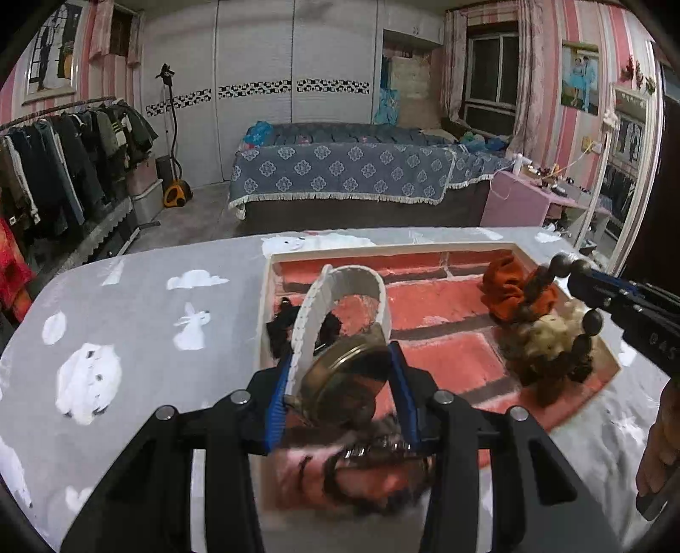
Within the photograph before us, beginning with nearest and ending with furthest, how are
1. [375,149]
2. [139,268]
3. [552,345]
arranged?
[552,345] → [139,268] → [375,149]

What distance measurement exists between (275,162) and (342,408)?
4.282 ft

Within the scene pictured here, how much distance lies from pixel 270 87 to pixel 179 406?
3.331 meters

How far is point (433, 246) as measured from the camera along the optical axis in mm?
305

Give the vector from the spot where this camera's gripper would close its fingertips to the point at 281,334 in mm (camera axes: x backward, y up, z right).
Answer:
(-72, -9, -47)

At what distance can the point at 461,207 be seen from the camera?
5.337ft

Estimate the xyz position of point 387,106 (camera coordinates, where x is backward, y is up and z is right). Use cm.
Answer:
(-282.5, 224.0, 61.4)

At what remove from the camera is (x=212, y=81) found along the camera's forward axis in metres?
2.144

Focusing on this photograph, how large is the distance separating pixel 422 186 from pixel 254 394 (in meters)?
1.593

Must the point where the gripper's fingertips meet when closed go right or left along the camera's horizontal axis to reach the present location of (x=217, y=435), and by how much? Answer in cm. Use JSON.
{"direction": "left", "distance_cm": 3.3}

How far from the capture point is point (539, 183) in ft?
4.190

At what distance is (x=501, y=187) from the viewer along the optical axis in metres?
1.468

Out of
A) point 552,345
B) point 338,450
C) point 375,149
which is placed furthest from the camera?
point 375,149

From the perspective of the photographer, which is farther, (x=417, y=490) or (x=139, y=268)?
(x=139, y=268)

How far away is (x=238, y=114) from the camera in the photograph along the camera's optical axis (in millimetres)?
2494

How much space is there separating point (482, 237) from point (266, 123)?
9.322 ft

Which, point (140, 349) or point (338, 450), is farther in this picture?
point (140, 349)

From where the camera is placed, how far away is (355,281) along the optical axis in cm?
15.5

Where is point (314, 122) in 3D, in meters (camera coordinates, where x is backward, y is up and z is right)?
(-2.795, 1.928, -0.317)

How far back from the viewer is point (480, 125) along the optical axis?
8.140 ft

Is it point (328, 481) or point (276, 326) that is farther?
point (276, 326)

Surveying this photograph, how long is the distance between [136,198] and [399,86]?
3398 millimetres

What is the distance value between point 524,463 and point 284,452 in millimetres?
149

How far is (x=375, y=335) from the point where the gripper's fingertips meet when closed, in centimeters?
3.1

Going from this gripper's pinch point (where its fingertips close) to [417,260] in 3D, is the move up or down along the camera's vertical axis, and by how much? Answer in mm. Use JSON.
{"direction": "up", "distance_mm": 57}

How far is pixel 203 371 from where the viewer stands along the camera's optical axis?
193 mm

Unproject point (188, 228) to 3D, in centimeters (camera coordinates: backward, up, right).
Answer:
(-200.0, 44.7, -134.5)
